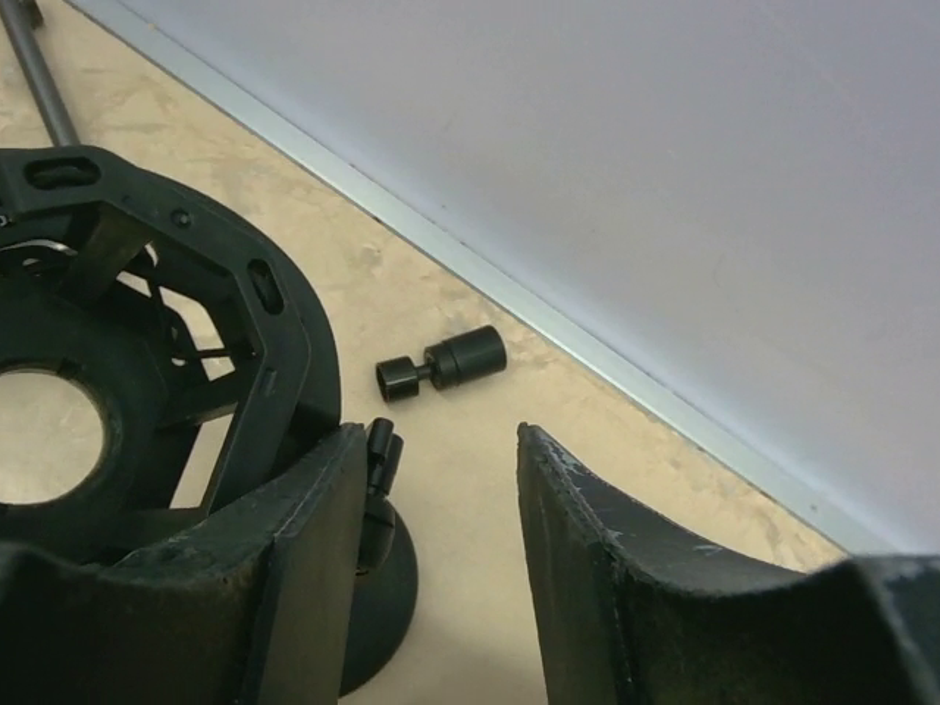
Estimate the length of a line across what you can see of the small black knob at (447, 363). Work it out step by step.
Physical span: about 7.4 cm
Edges: (379, 386), (504, 345)
Span in pixels = sqrt((504 - 379)^2 + (386 - 345)^2) = 132 px
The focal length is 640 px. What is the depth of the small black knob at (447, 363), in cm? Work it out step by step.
Depth = focal length * physical span / span in pixels = 640 * 7.4 / 132 = 35.9 cm
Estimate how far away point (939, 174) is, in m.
0.233
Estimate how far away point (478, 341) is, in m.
0.357
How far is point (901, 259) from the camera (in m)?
0.266
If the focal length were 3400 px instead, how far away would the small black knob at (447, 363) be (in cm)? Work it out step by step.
Depth = focal length * physical span / span in pixels = 3400 * 7.4 / 132 = 190.6 cm
